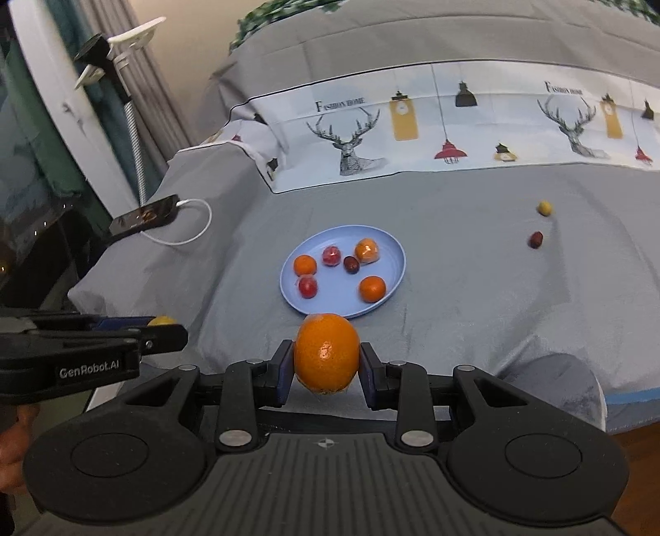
What's nearer the camera in this picture, point column 337, row 211 or point column 109, row 280?
Point column 109, row 280.
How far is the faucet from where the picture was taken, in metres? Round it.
No faucet visible.
Which is nearer in depth, point column 93, row 145 or point column 536, row 94?
Point column 536, row 94.
Give a pixel on a large orange, and its distance along the optical axis in metres.
column 325, row 351, 0.13m
